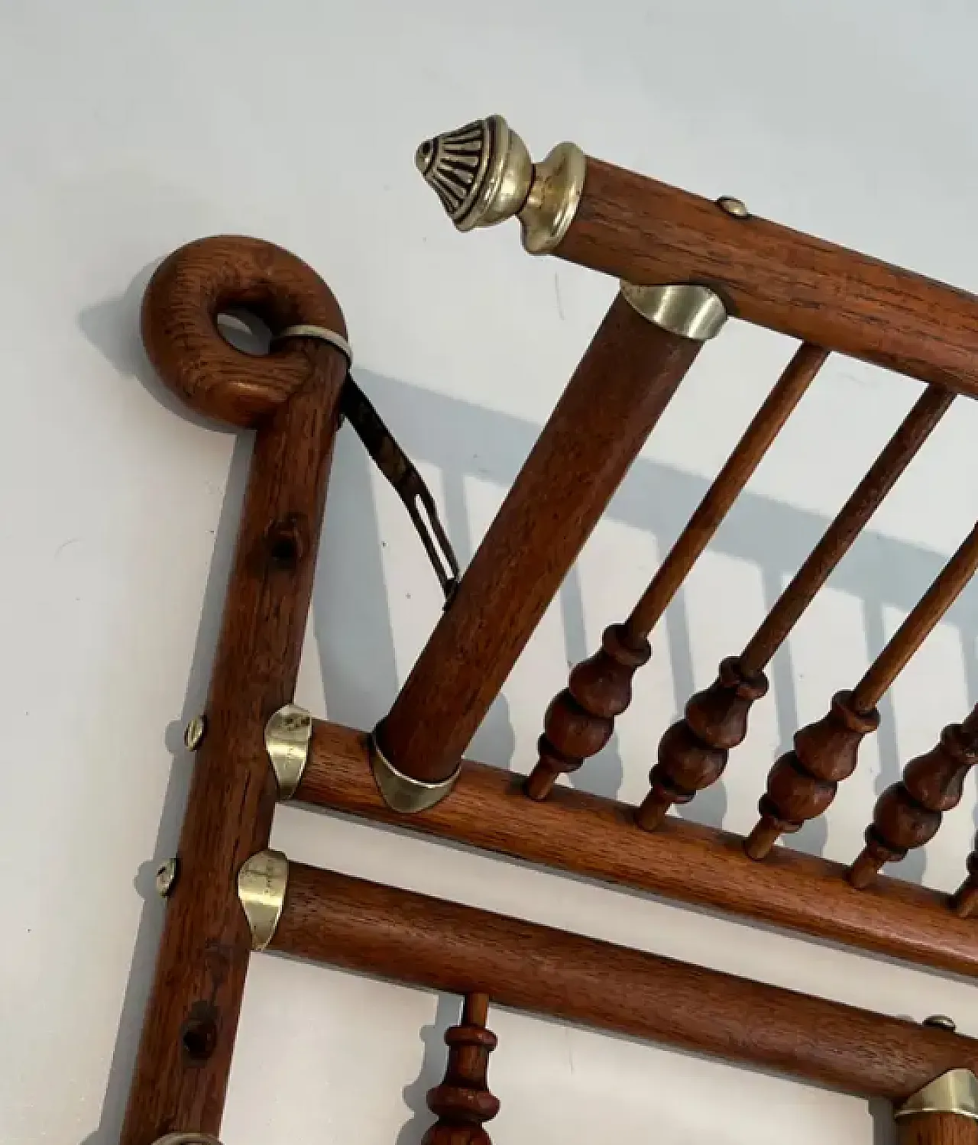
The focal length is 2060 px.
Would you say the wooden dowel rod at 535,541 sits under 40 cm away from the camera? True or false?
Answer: false
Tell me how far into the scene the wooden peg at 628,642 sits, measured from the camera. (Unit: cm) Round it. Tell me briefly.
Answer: Maybe 66 cm.
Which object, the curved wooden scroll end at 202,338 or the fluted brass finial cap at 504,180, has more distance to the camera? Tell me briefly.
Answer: The curved wooden scroll end.
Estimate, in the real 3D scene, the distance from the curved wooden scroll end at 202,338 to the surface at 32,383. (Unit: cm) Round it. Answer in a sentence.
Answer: My estimate is 7 cm.
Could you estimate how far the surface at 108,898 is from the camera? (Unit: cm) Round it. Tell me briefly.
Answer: Depth: 67 cm.
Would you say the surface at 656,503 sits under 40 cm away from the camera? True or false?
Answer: false
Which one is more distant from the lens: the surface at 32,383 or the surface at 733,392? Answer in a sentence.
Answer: I think the surface at 733,392.
